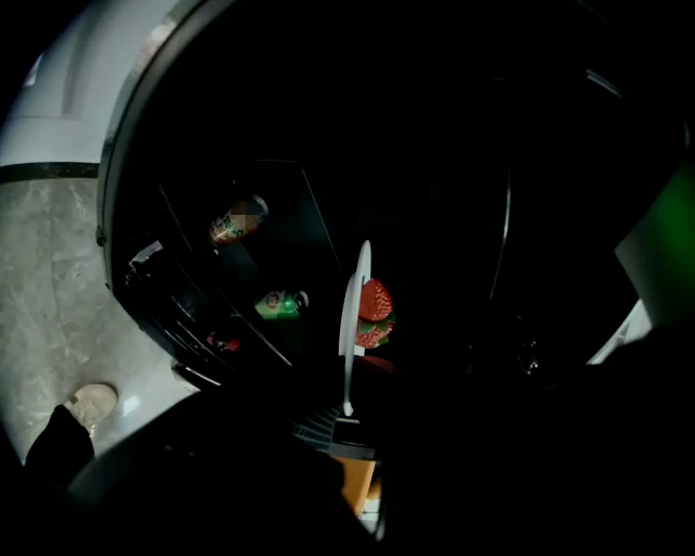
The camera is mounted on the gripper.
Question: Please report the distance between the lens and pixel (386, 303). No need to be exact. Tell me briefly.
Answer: Approximately 130mm.

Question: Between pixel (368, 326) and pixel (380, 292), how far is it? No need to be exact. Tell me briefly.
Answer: Roughly 29mm.

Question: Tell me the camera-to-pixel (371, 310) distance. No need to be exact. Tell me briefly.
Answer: I'd estimate 129mm.

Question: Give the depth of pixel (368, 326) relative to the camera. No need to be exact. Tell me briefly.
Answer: Roughly 129mm.

